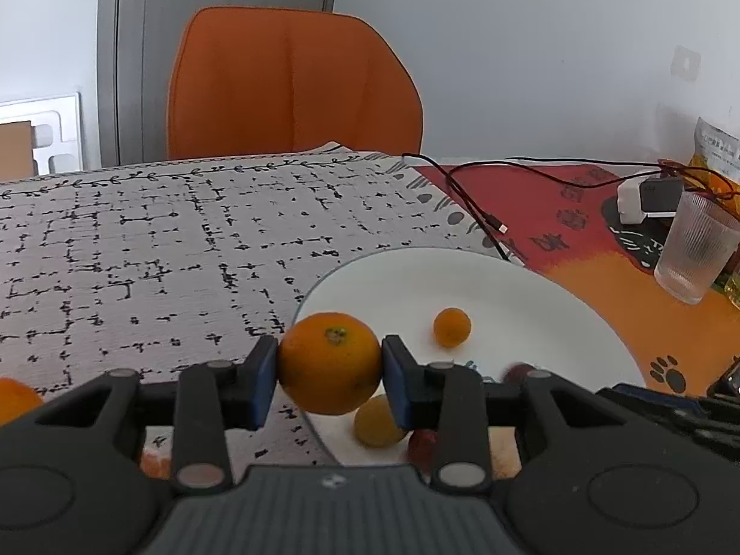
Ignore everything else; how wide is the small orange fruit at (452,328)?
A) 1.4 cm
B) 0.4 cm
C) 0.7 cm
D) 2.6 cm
D
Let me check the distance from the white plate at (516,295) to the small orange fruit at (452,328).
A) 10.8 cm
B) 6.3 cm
B
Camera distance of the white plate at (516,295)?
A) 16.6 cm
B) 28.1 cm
B
